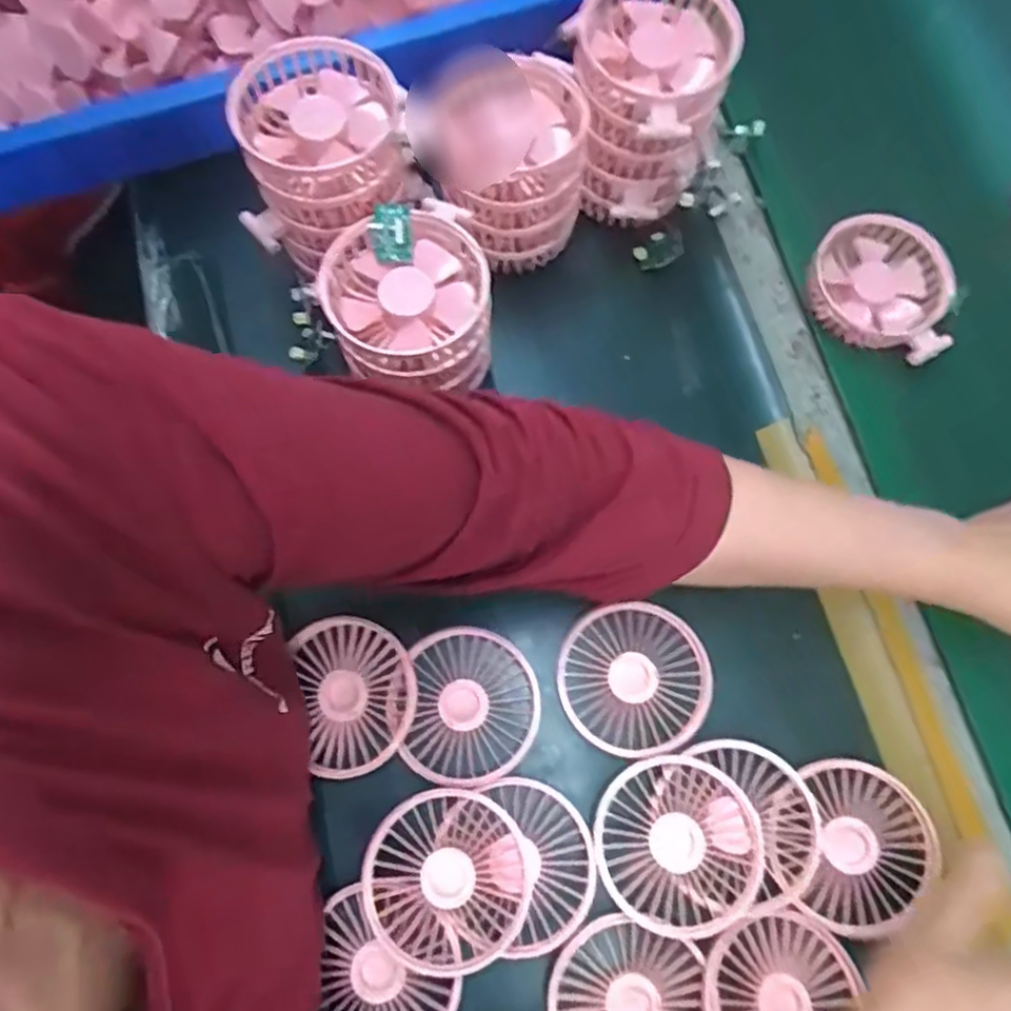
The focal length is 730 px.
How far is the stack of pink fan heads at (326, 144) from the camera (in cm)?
44.3
